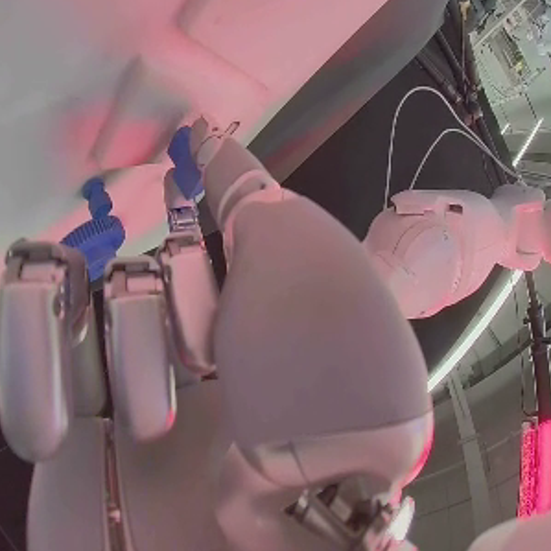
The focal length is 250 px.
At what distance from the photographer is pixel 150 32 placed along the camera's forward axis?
0.064m

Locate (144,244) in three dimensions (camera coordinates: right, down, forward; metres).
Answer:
(-0.159, -0.028, 0.276)

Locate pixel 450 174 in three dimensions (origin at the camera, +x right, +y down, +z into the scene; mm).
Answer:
(502, -207, 590)

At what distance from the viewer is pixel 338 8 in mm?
119

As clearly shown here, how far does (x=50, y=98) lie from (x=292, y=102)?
22.0 cm

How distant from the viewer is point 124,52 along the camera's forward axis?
0.063m

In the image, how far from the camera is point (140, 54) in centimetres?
6.9

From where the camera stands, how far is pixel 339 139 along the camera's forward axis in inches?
24.38

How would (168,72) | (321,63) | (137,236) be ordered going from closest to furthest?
(168,72) → (321,63) → (137,236)

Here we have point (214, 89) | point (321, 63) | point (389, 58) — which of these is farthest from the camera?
point (389, 58)

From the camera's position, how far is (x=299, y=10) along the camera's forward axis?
10.1cm

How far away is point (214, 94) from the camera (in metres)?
0.121

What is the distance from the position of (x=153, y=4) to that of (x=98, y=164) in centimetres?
7.6

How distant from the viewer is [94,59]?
0.056m

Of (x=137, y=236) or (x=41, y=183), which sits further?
(x=137, y=236)

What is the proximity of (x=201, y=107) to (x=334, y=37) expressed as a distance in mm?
121

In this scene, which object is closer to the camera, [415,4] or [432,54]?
[415,4]

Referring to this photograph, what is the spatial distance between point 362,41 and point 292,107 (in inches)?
3.73

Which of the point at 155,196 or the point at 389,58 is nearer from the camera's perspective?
the point at 155,196

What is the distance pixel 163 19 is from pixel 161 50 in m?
0.013

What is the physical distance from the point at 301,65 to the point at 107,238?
0.588 ft

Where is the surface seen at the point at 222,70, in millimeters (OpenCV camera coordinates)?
(-26, -86, 110)

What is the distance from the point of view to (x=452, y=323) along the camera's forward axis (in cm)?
108.2
